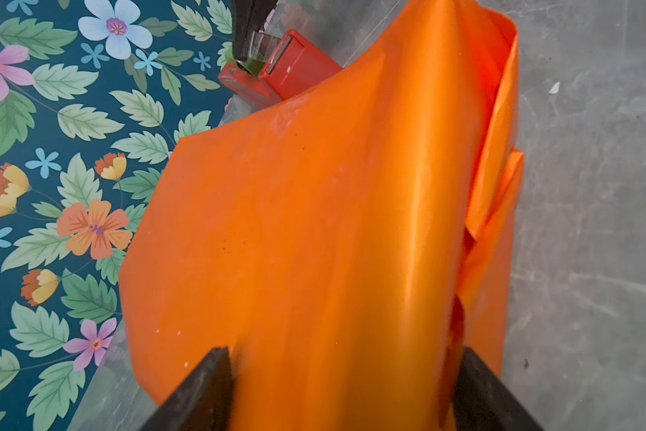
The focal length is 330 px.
How much approach distance remains between the fingertips and the paper at pixel column 325, row 213 in mm? Roughly is fine. Say it as you would aloud.
Twenty-six millimetres.

For the fingers to point straight at the paper at pixel column 325, row 213, how much horizontal and vertical travel is needed in mm? Roughly is fine. Say it as you would aloud.
Left by five millimetres, up by thirty-three millimetres.

